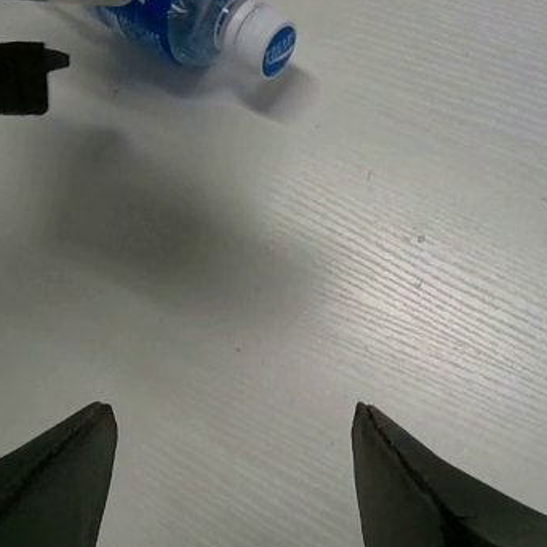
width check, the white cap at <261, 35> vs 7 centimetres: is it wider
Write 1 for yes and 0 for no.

0

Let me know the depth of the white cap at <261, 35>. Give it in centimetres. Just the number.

29.0

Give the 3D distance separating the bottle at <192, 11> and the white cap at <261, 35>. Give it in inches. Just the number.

1.4

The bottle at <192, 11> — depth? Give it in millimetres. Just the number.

295

